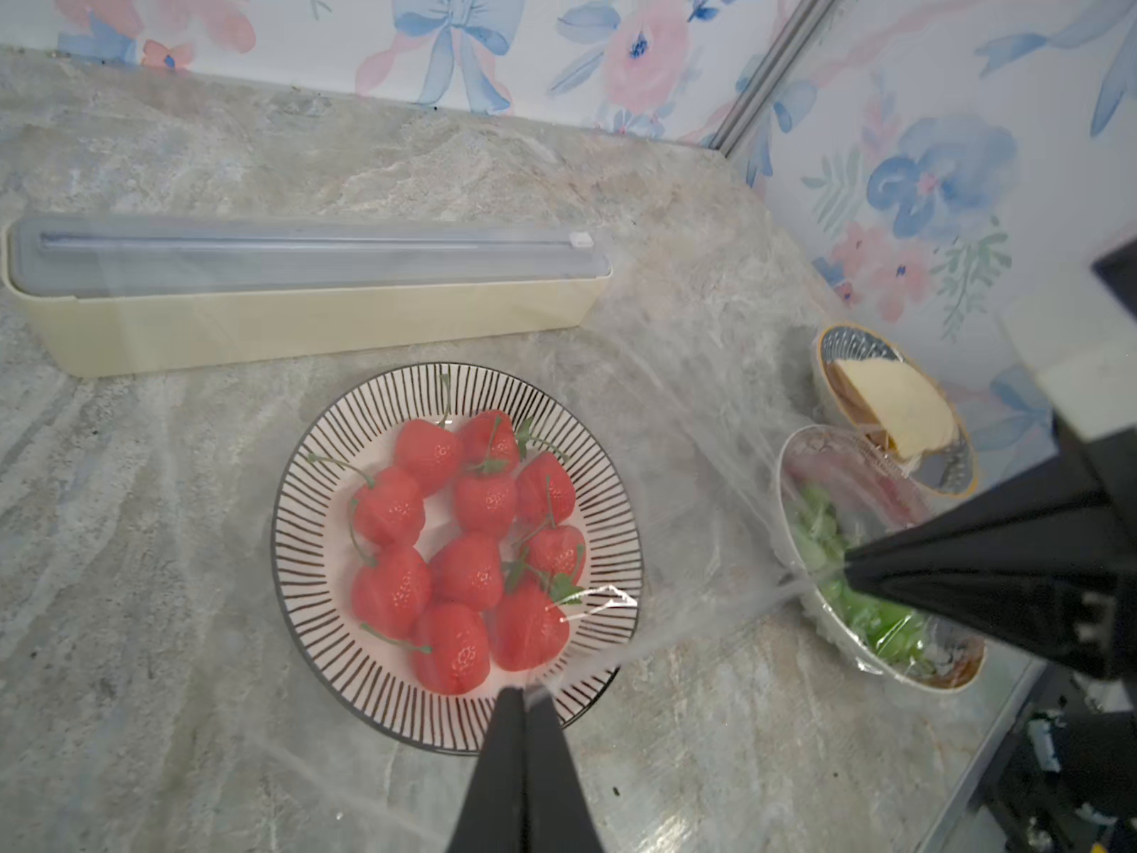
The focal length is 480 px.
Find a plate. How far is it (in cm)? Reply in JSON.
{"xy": [361, 667], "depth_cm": 20.7}
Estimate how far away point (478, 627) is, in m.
0.230
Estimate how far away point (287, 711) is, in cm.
21.8
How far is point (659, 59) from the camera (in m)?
0.635
